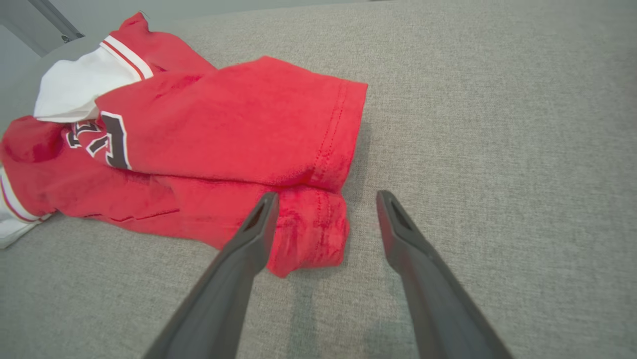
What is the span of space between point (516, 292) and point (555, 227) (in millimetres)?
45

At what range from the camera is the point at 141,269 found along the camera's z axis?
0.164 meters

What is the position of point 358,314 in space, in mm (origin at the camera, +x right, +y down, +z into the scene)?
(22, 73, 130)

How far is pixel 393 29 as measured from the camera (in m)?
0.244

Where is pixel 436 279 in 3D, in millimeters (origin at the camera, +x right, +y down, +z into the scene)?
(32, 28, 67)

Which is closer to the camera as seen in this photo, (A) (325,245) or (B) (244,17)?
(A) (325,245)

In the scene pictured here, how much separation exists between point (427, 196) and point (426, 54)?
0.138 metres

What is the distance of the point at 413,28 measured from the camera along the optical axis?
0.787 ft

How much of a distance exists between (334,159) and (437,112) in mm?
105

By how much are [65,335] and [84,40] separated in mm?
481

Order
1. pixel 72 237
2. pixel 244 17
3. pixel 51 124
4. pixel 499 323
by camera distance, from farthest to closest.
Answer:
pixel 244 17
pixel 51 124
pixel 72 237
pixel 499 323

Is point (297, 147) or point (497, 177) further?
point (497, 177)

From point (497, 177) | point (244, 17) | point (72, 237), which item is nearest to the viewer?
point (497, 177)

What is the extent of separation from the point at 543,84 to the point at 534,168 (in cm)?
8.0

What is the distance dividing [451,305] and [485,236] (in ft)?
0.316

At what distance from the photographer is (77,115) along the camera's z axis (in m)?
0.207

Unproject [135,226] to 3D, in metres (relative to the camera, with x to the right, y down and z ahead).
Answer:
(-0.130, 0.034, 0.171)

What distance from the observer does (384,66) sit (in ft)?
0.698

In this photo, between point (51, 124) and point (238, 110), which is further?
point (51, 124)

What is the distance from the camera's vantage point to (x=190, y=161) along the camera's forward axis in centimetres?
14.0

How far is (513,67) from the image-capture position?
190 millimetres

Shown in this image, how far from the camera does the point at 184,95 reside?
6.19 inches

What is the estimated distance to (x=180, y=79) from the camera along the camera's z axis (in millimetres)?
168
